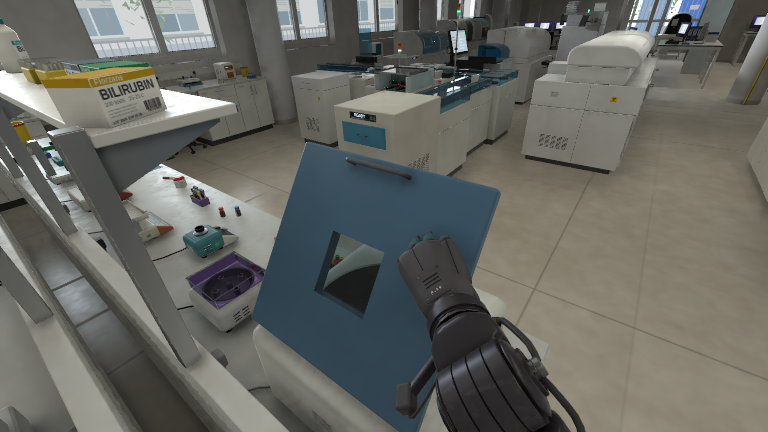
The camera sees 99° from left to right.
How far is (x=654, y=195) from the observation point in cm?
347.9

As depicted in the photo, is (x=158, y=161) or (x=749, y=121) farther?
(x=749, y=121)

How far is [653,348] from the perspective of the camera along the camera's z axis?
6.351 feet

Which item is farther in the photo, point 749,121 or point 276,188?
point 749,121

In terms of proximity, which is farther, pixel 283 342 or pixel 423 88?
pixel 423 88

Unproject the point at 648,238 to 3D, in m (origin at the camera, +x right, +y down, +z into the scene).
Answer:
(2.287, 0.195, 2.845)

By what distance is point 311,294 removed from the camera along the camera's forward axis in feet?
2.04

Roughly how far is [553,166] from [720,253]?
1902mm

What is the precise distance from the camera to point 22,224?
3.45 meters

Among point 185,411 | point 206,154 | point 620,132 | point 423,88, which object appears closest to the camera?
point 185,411

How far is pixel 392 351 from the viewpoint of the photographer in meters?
0.52

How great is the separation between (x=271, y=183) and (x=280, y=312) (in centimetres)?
367.8

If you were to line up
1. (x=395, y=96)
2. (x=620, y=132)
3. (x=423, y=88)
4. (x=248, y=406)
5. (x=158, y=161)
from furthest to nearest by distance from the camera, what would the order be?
(x=423, y=88) > (x=620, y=132) > (x=395, y=96) > (x=248, y=406) > (x=158, y=161)

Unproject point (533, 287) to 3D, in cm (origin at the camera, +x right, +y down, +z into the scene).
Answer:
(108.8, 52.0, 239.5)

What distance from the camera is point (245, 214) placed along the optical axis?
1.66 metres

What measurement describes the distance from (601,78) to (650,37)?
83.49 inches

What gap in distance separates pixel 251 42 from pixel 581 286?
21.131 feet

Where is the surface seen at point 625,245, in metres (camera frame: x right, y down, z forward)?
(2.036, 0.249, 2.774)

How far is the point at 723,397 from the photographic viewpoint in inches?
66.22

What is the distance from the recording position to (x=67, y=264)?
9.296 feet

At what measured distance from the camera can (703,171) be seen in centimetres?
392.7

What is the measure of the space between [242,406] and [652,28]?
21608 mm

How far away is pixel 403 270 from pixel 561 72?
4.81 metres
